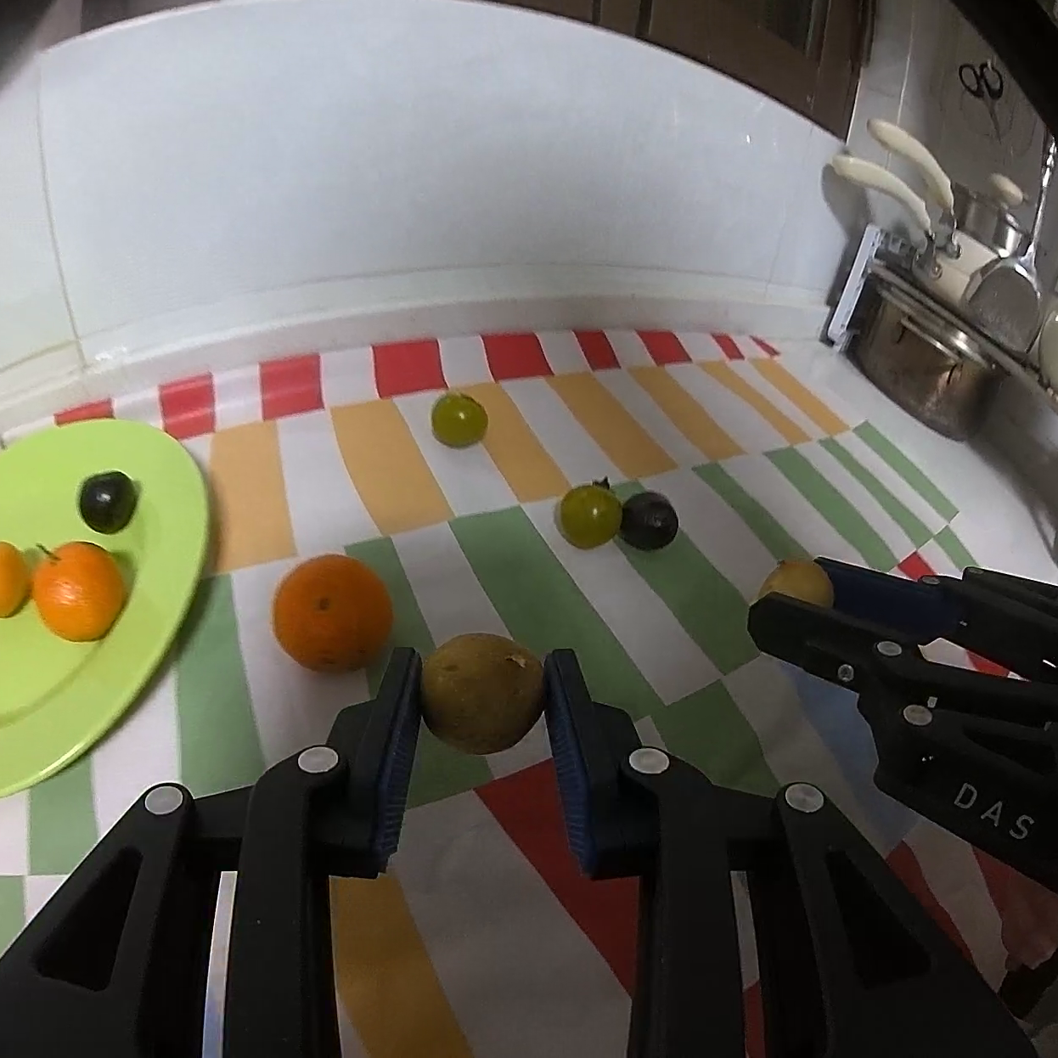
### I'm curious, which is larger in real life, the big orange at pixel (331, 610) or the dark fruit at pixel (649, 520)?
the big orange

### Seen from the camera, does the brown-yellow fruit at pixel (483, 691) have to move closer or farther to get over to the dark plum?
farther

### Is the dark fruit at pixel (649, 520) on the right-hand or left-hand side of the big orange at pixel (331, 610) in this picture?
right

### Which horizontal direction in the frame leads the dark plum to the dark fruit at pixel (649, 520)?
right

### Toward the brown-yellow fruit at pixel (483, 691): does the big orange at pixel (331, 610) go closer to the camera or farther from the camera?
closer

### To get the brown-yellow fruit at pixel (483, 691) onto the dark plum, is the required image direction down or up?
up

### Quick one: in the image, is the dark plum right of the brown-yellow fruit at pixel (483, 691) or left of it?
left

